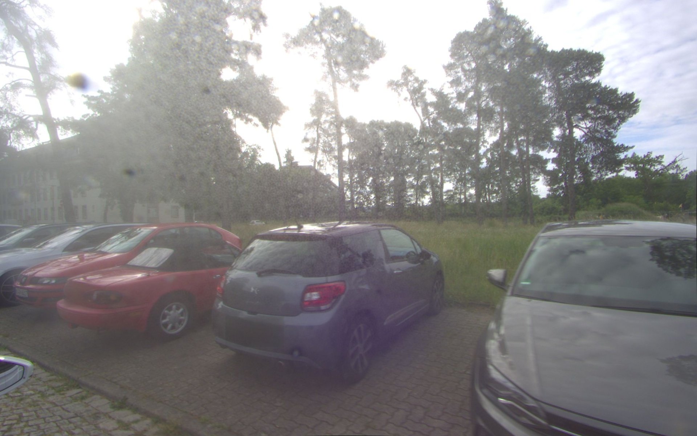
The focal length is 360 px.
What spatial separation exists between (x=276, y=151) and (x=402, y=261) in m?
42.2

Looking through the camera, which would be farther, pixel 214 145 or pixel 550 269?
pixel 214 145

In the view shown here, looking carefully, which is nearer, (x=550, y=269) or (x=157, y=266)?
(x=550, y=269)

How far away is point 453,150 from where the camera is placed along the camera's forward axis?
54883mm

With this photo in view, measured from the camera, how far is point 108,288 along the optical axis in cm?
419

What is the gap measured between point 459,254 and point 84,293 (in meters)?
7.86

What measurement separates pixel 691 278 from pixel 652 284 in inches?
10.5

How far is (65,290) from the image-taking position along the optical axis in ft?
14.9

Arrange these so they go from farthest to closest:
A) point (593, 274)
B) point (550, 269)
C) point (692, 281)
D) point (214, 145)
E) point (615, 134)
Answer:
point (615, 134) → point (214, 145) → point (550, 269) → point (593, 274) → point (692, 281)

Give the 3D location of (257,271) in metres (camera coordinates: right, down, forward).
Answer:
(-0.87, 0.43, 3.38)

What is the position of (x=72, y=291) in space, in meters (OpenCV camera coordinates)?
(-3.52, 0.81, 4.53)

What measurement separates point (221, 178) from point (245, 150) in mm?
2152

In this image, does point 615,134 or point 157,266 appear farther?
point 615,134

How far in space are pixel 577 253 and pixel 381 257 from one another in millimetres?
1890

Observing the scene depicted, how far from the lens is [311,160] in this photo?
61988 millimetres

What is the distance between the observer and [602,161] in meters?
37.3

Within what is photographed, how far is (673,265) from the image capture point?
300cm

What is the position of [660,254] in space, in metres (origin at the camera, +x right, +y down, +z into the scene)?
(2.66, 0.25, 3.05)

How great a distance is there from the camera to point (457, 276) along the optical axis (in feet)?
22.7

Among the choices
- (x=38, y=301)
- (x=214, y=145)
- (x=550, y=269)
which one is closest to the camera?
(x=550, y=269)

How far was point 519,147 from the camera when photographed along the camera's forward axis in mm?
46567

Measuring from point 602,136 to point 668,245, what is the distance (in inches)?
1814

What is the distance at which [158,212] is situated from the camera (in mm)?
64444
